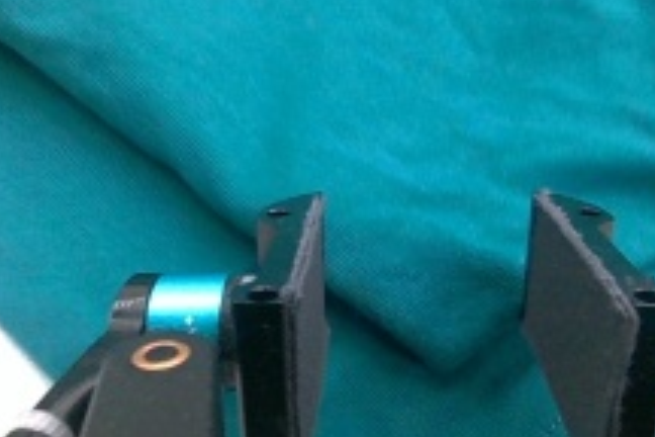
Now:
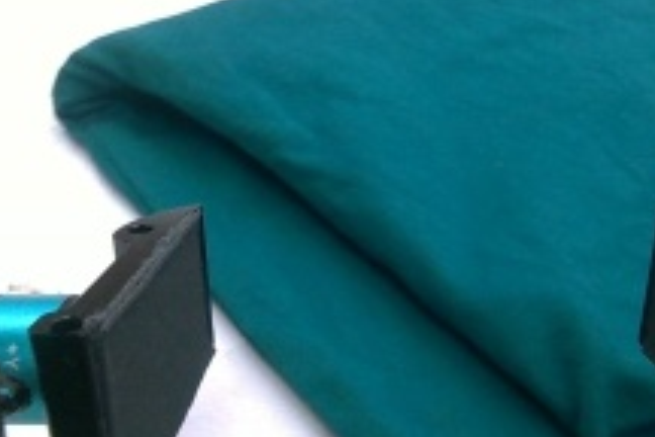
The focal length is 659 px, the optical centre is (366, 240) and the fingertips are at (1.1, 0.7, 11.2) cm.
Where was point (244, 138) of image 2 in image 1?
out of view
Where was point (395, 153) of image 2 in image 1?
[174, 10]
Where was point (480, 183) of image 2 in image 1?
[287, 46]
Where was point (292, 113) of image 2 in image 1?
out of view
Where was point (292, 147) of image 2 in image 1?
[26, 9]
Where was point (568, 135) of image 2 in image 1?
out of view
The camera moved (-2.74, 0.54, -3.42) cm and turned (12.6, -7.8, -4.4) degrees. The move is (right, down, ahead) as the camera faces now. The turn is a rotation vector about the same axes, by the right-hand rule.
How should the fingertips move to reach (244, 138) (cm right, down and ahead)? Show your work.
Same point in image 1: out of view, so can't triangulate
Depth ~ 18.4 cm
Right of the camera = (x - centre x) * depth / focal length = (244 - 366) * 18.4 / 659 = -3.4 cm
Down from the camera = (y - centre y) * depth / focal length = (138 - 240) * 18.4 / 659 = -2.8 cm
Offset = (right, down, depth) - fingertips = (-3.4, -2.8, 18.4) - (1.1, 0.7, 11.2) = (-4.5, -3.5, 7.2) cm
Between the fingers? no
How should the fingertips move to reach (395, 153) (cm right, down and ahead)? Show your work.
Same point in image 1: (174, 10)
Lens distortion: small
Corrected for the turn = (174, 10) rotated by (-12.6, 7.8, 4.4) degrees = (287, 158)
Parallax in x = 287 - 395 = -108 px
Pixels from centre = 287 - 366 = -79 px
Depth = (focal length * move right - pixels from centre * move ahead) / parallax = (659 * (-2.74) - (-79) * (-3.42)) / (-108) = (-1805.66 - 270.18) / (-108) = -2075.84 / (-108) = 19.2 cm
Right of the camera = (x - centre x) * depth / focal length = (395 - 366) * 19.2 / 659 = 0.8 cm
Down from the camera = (y - centre y) * depth / focal length = (153 - 240) * 19.2 / 659 = -2.5 cm
Offset = (right, down, depth) - fingertips = (0.8, -2.5, 19.2) - (1.1, 0.7, 11.2) = (-0.3, -3.2, 8.0) cm
Between the fingers? no
